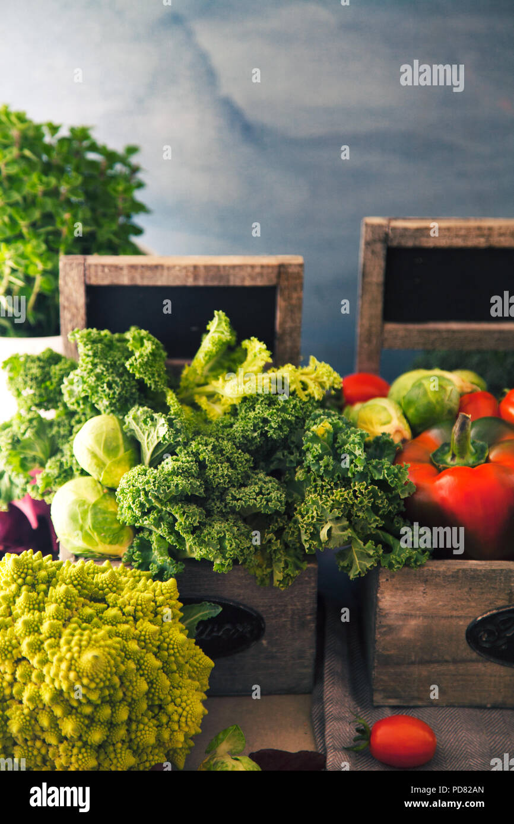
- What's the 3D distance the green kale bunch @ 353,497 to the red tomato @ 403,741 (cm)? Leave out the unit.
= 13.6
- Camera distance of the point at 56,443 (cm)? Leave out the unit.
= 63.0
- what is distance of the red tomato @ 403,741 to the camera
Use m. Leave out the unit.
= 0.531
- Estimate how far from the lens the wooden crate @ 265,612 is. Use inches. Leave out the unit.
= 22.8
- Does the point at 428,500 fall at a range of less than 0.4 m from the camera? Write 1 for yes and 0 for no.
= 0
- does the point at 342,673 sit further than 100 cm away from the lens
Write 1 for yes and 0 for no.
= 0
